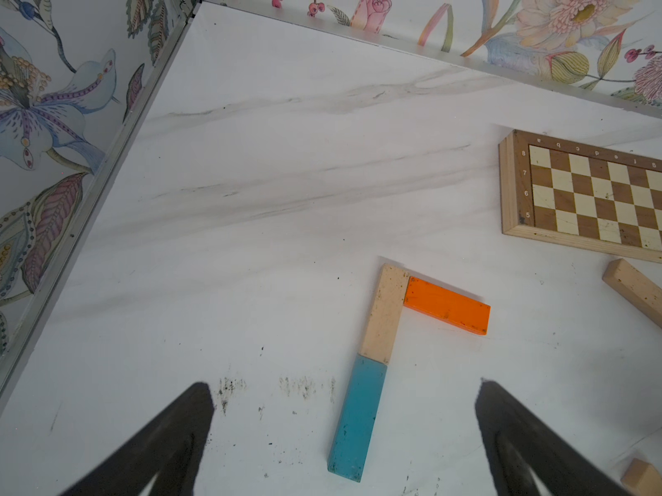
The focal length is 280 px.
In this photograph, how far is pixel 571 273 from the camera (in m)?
0.310

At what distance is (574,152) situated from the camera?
32.1 centimetres

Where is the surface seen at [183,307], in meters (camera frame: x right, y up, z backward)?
(-0.143, -0.054, -0.280)

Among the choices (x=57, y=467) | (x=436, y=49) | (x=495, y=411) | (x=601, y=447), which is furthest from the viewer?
(x=436, y=49)

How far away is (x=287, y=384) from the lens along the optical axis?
0.873 ft

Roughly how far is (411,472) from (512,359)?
145 millimetres

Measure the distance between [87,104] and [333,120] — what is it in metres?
0.282

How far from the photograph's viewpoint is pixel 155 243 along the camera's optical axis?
0.970ft

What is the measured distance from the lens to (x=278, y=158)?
1.083 feet

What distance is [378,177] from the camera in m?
0.331

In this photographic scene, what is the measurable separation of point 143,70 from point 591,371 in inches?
25.36

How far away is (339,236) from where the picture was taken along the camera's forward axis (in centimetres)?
30.8

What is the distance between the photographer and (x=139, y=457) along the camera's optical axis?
6.8 centimetres

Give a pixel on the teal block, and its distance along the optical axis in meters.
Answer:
[356,420], 0.248 meters

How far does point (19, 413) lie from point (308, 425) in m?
0.242

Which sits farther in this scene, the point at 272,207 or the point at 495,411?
the point at 272,207

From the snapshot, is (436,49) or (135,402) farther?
(436,49)

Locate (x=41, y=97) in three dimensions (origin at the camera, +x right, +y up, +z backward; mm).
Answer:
(-284, 139, -286)
